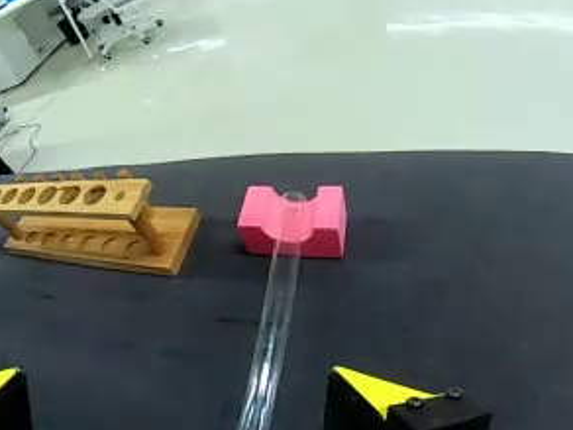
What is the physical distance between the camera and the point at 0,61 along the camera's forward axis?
2.97 m

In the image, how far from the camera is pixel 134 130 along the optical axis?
81.24 inches

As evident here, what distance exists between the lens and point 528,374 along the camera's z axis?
233 mm

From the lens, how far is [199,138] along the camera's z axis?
188.7 cm

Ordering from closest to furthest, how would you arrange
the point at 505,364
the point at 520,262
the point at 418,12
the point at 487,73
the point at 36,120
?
the point at 505,364 → the point at 520,262 → the point at 487,73 → the point at 418,12 → the point at 36,120

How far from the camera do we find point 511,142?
1533 mm

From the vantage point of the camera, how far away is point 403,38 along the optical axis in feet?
7.11

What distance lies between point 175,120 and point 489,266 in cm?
194.8

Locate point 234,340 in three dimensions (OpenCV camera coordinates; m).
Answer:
(-0.036, 0.092, 0.295)

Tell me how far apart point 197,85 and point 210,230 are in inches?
80.79

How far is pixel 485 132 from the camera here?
62.71 inches

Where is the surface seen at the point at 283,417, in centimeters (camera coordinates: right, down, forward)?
(0.3, 13.1, 25.0)

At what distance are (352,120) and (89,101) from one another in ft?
5.74

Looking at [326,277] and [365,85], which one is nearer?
[326,277]

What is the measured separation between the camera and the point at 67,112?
2.42 m

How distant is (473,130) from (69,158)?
6.630ft

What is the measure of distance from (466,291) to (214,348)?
7.53 inches

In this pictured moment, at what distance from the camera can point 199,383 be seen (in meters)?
0.28

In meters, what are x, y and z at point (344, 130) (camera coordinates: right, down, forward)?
(0.254, -0.354, 1.734)

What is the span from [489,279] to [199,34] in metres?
2.90

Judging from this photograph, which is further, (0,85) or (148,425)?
(0,85)

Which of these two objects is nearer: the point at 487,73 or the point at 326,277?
the point at 326,277

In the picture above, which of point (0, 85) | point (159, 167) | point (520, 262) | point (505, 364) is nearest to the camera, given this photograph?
point (505, 364)
